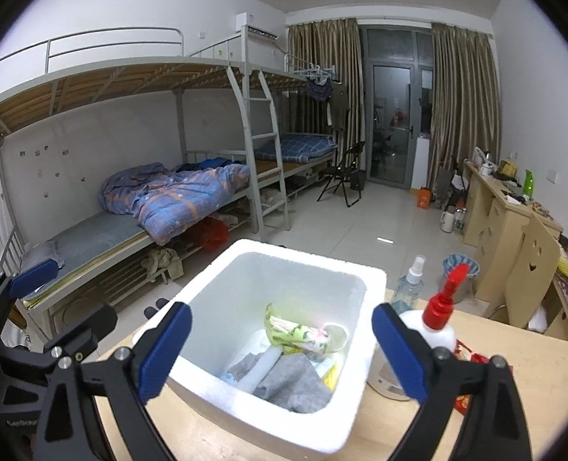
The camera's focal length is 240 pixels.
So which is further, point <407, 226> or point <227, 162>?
point <407, 226>
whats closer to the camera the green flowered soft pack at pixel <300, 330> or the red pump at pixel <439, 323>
red pump
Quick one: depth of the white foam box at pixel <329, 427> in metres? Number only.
0.09
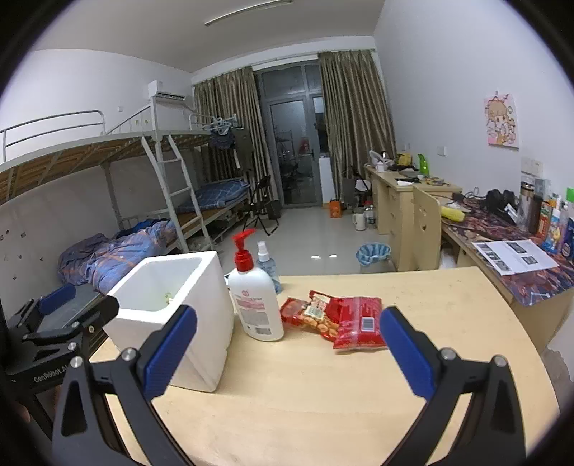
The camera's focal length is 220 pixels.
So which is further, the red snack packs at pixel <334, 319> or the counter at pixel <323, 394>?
red snack packs
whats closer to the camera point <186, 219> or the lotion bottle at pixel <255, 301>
lotion bottle at pixel <255, 301>
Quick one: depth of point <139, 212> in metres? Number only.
2.35
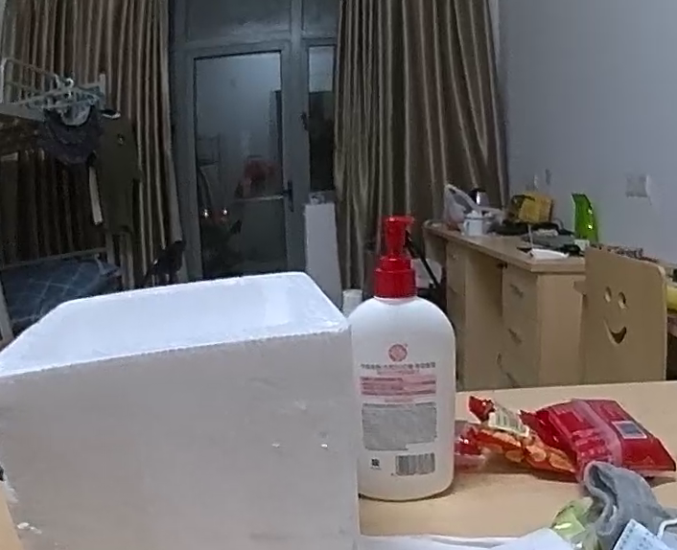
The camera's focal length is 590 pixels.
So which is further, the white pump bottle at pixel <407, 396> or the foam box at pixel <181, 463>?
white pump bottle
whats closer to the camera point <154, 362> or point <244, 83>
point <154, 362>
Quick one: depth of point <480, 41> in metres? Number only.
3.58
